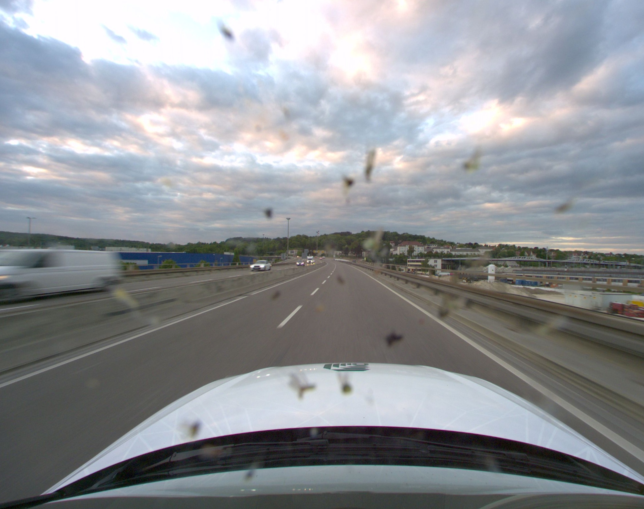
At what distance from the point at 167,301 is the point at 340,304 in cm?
546

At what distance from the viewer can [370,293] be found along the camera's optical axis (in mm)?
12407

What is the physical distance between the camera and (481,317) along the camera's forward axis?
5.93 m

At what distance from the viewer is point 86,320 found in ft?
20.6

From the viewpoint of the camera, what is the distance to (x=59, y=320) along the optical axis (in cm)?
573

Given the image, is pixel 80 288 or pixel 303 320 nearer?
pixel 303 320

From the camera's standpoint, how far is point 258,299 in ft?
36.4

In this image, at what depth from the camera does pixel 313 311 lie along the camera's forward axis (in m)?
8.15

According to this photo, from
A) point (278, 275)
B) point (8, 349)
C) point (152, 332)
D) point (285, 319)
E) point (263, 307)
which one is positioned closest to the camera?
point (8, 349)

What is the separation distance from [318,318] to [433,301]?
12.5 ft

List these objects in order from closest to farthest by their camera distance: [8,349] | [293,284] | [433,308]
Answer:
[8,349]
[433,308]
[293,284]

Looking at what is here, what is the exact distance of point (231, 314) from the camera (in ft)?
26.9

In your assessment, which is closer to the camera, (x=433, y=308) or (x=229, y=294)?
(x=433, y=308)

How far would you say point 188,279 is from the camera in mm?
21680

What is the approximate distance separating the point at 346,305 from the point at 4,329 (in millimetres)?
7404

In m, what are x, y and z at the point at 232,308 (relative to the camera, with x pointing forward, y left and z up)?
(9.15, 2.84, -1.71)

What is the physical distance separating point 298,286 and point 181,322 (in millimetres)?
9393

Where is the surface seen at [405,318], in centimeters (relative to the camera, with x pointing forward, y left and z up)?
(680, -213, -160)

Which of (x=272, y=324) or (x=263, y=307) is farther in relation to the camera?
(x=263, y=307)

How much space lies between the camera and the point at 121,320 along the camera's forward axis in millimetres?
7004

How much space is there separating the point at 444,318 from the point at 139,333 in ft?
23.1

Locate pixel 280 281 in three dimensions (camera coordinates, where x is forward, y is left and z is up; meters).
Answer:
(20.69, 2.94, -1.97)

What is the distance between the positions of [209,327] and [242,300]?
4385 mm
